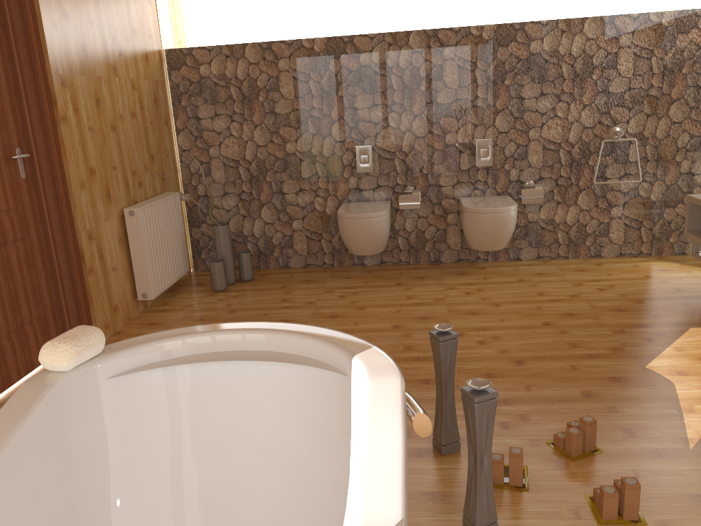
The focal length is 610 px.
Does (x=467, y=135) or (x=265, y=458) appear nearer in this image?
(x=265, y=458)

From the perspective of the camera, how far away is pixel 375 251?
14.4ft

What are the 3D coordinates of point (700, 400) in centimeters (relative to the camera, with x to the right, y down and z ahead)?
(142, 56, 246)

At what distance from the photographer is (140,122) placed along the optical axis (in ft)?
13.5

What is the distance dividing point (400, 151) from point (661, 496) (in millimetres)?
3092

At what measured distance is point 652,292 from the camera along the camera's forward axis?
3.77m

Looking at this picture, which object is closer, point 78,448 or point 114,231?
point 78,448

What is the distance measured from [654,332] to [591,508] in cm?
159

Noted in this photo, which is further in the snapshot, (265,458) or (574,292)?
(574,292)

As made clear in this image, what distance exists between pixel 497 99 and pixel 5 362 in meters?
3.47

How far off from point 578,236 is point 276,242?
231 cm

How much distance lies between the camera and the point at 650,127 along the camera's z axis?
428 centimetres

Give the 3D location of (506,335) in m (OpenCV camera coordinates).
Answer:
(0.83, 0.39, 3.24)

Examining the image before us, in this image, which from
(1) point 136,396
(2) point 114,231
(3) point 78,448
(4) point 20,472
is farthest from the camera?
(2) point 114,231

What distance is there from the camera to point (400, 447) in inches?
43.9

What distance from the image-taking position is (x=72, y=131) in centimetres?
329

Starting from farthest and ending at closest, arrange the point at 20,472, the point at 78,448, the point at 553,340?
1. the point at 553,340
2. the point at 78,448
3. the point at 20,472

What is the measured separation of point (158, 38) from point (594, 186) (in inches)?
132

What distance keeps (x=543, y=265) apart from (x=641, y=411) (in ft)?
7.12

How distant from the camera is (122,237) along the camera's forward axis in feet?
12.5

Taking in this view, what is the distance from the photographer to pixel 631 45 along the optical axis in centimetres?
416

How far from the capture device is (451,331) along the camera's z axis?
2.13 m

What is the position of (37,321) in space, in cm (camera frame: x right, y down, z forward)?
(-164, 31, 320)
